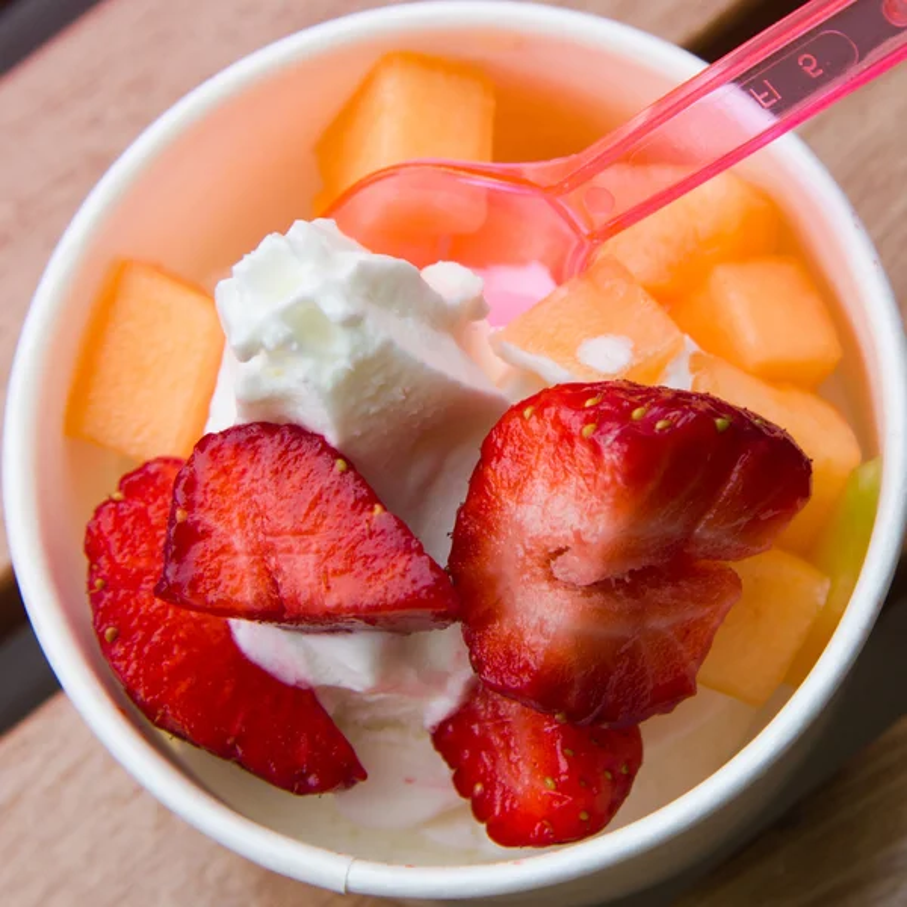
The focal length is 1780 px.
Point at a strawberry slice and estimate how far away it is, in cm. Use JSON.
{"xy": [612, 541], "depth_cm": 16.5}
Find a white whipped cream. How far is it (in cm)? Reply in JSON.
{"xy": [398, 439], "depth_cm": 18.0}
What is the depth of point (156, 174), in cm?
20.1
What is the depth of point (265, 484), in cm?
17.3
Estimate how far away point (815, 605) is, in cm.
18.6
